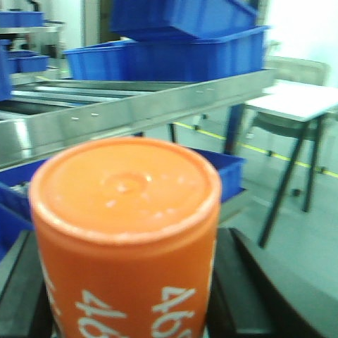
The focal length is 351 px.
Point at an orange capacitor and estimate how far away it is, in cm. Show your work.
Location: (125, 212)
Edges: (37, 237), (216, 237)
Apparent span = 216 - 37 = 179 px
Physical span ≈ 4.1 cm
Distance = focal length · physical span / apparent span = 351 · 4.1 / 179 = 8.0 cm
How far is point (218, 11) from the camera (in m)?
1.327
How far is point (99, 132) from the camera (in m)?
0.859
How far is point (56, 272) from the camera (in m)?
0.078
